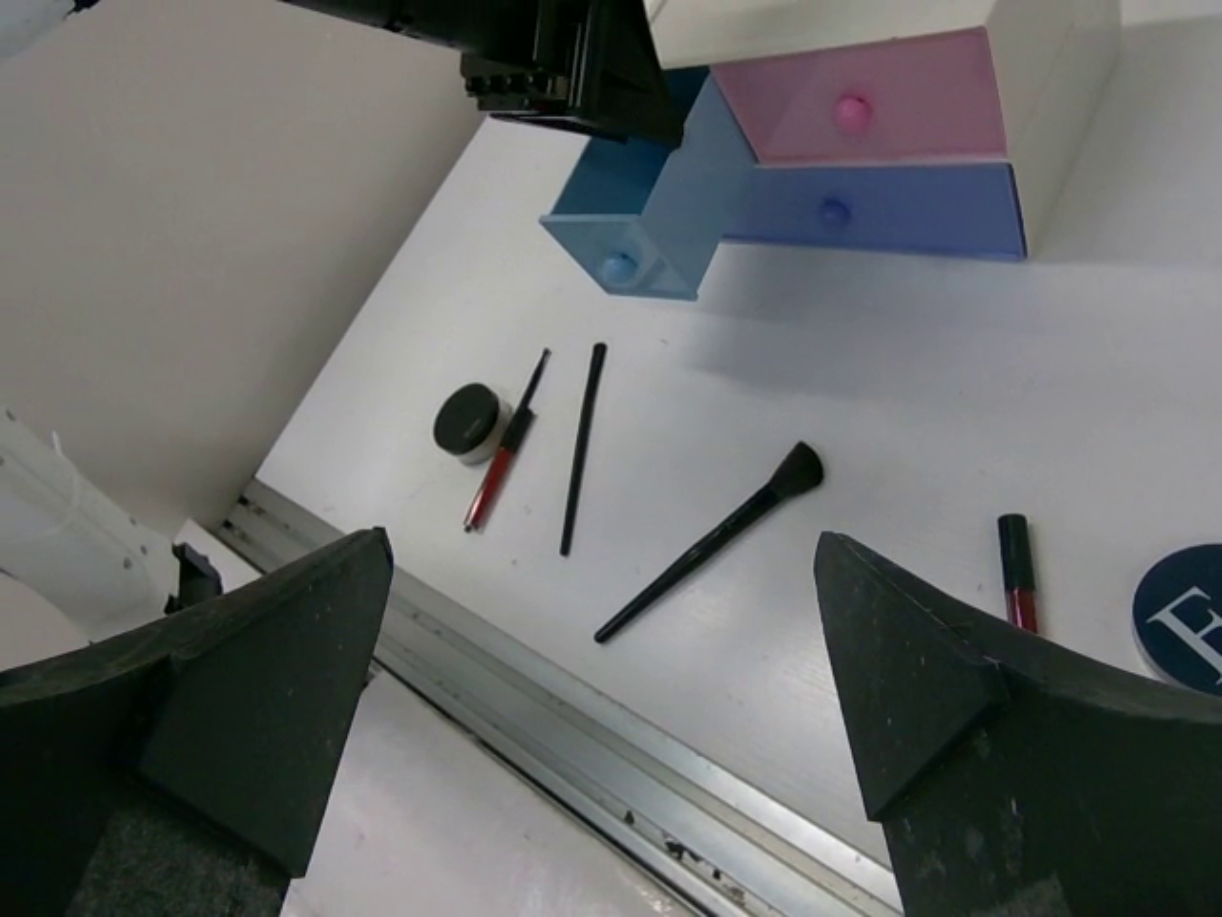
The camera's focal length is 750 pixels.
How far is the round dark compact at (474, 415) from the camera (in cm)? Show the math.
Real span ≈ 6.0 cm
Endpoints: (454, 456), (488, 389)
Apparent span = sqrt((488 - 454)^2 + (456 - 389)^2) = 75 px
Distance from the camera = focal length * real span / apparent span = 750 * 6.0 / 75 = 60.0 cm
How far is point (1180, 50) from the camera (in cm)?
44.4
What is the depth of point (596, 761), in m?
0.439
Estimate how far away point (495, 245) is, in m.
0.746
